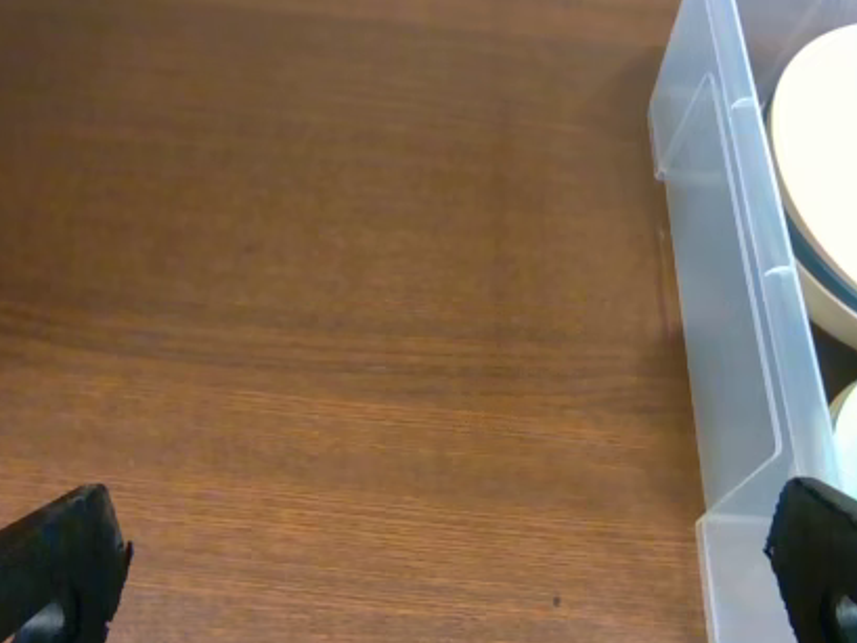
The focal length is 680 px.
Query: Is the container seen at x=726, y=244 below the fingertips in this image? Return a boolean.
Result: False.
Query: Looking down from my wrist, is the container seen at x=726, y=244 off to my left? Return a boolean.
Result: false
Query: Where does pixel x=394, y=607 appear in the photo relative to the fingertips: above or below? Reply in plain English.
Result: Pixel x=394, y=607 appears below the fingertips in the photo.
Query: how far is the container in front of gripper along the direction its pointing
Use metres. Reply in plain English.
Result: About 0.211 meters, forward only.
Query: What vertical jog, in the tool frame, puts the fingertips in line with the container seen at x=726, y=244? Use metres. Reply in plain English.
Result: Go 0.049 meters down.
